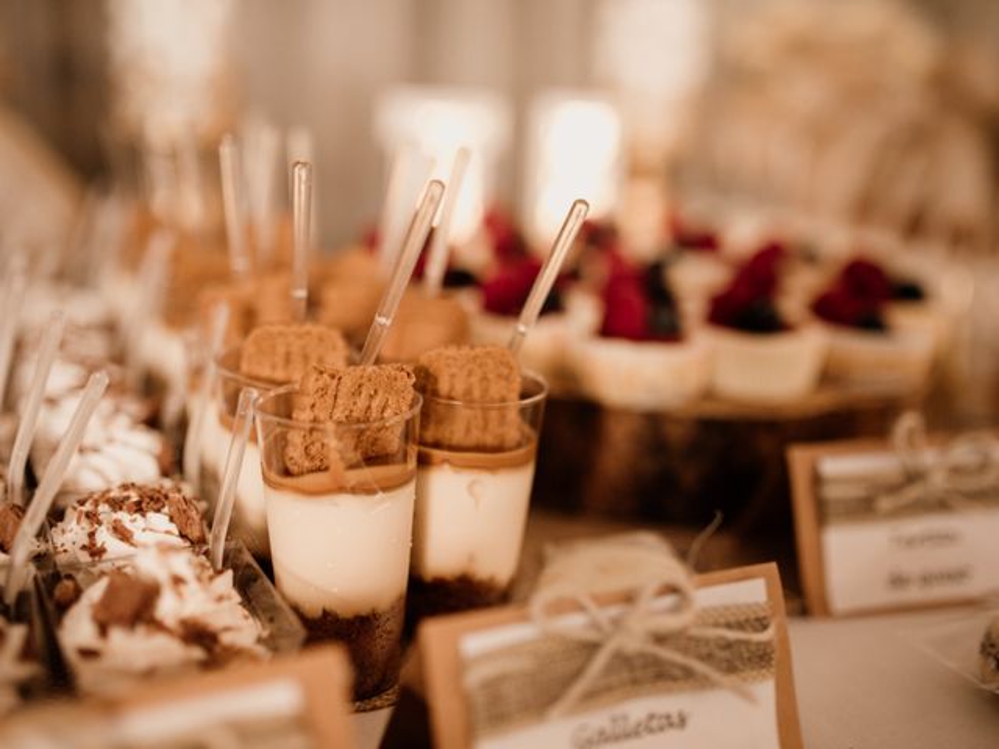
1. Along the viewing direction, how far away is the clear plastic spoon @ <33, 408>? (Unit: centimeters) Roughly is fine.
Around 43 centimeters
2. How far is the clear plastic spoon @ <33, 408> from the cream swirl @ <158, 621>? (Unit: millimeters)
Around 82 millimeters
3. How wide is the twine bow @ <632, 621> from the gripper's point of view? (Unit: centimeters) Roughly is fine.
Around 6 centimeters
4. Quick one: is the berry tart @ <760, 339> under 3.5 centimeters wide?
No
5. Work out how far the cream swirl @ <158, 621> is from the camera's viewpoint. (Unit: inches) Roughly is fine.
Around 15 inches
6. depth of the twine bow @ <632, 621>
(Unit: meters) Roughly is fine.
Around 0.39 meters
